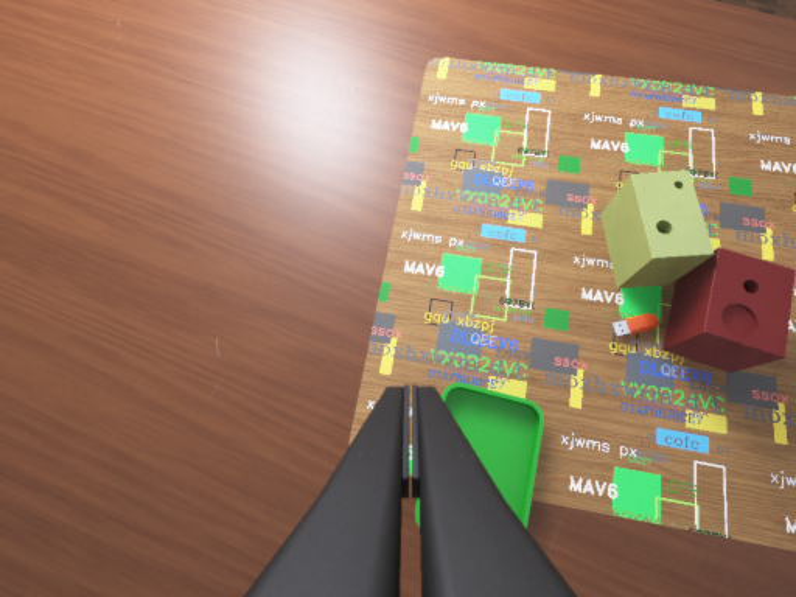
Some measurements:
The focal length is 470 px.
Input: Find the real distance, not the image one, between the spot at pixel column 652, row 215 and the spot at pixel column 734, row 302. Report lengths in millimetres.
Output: Around 88 mm
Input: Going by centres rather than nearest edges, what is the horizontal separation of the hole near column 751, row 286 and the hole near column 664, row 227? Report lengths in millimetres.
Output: Around 76 mm
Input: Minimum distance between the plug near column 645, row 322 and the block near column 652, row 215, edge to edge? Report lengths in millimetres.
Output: Around 26 mm
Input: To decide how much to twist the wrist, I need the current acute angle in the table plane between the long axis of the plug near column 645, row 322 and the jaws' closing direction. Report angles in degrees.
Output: Around 14°
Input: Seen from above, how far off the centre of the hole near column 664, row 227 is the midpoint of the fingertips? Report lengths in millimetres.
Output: Around 249 mm
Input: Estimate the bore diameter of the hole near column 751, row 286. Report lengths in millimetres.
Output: Around 11 mm
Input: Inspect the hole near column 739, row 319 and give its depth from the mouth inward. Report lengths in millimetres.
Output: Around 4 mm
